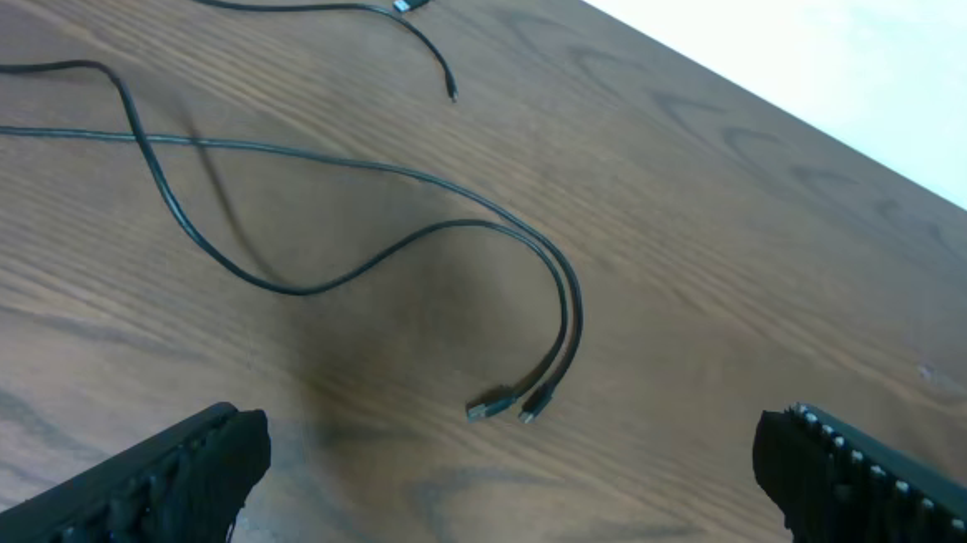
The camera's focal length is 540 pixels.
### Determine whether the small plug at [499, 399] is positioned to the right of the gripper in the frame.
No

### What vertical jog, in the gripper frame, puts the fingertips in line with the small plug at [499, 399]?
Down: 7.7 in

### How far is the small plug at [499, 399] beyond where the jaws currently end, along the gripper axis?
8.8 in

